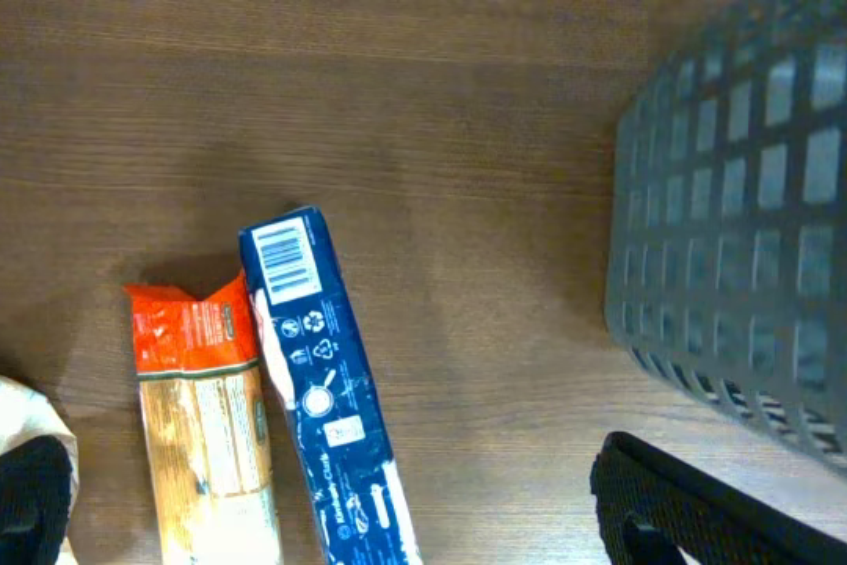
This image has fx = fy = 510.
Tell me how much farther the gripper must advance to line up with the blue box near [309, 336]. Answer: 182 millimeters from the fingertips.
Does the blue box near [309, 336] lie left or right of the jaws? Answer: From what I can see, left.
